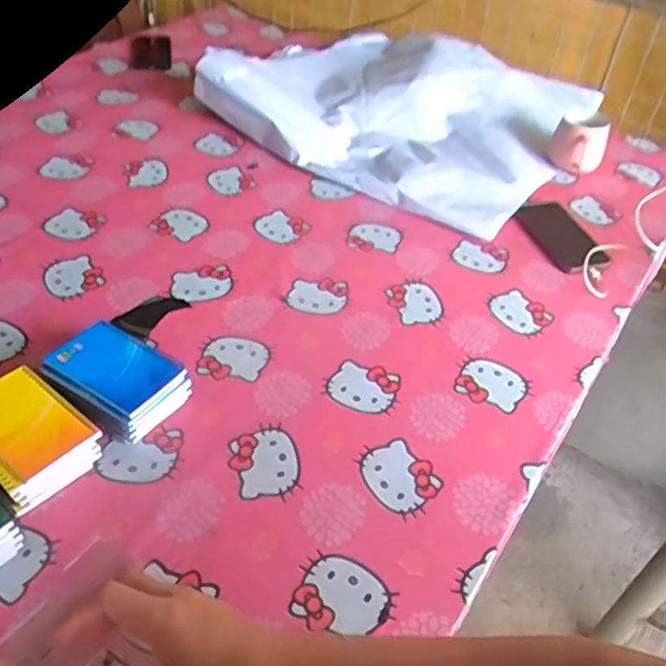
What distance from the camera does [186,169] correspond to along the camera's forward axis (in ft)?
3.583

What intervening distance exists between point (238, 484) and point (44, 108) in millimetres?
965

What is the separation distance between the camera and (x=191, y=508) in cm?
63.0

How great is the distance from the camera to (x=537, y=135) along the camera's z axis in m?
1.240

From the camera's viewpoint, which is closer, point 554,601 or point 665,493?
point 554,601

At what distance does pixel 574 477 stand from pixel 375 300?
3.932 ft

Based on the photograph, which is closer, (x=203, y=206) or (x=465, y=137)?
(x=203, y=206)

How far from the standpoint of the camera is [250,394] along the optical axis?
743 mm

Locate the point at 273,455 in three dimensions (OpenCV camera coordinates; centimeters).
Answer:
(-6.4, 13.0, 68.3)

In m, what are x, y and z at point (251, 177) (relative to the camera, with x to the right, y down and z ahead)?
(-0.139, -0.265, 1.094)

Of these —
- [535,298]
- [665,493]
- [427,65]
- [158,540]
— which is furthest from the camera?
[665,493]

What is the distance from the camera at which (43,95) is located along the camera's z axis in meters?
1.288

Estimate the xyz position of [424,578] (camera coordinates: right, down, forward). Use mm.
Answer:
(85, 226, 593)

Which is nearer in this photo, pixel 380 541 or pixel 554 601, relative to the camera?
pixel 380 541

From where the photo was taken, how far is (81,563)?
584mm

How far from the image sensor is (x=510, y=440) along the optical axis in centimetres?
71.7

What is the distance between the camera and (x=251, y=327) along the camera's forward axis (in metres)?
0.821

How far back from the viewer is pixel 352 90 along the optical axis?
126.8 cm

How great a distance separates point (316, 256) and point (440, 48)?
0.679 meters

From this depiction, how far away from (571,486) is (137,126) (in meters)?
1.430

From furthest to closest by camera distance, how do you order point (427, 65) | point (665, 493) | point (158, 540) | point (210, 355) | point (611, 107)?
point (665, 493)
point (611, 107)
point (427, 65)
point (210, 355)
point (158, 540)

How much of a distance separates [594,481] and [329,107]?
1.265 m

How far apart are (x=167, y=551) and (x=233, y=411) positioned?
0.177m
